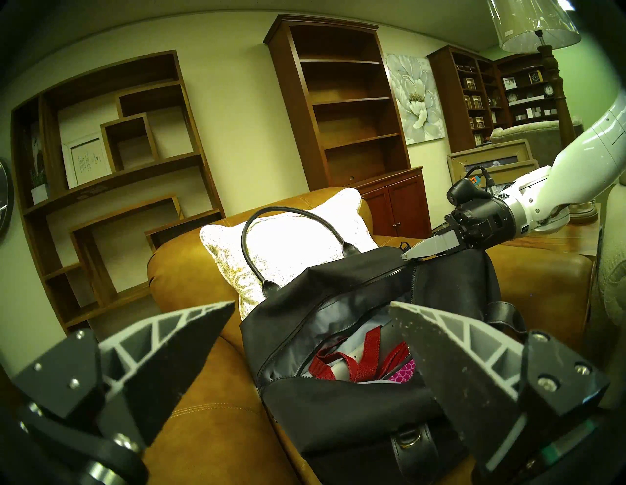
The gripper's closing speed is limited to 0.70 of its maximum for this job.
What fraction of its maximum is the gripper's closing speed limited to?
The gripper's closing speed is limited to 0.70 of its maximum.
Depth-wise, which is further back, the spot located at <342, 294> or the surface at <405, 179>?
surface at <405, 179>
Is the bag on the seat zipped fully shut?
No, the bag is open and its contents can be seen.
If I'm looking through this camera, how far away is the surface at <88, 132>? Answer in feet. Just the number.
4.0
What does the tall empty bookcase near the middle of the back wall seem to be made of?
Dark reddish-brown wood
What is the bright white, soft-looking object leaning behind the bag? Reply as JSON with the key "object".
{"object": "pillow"}
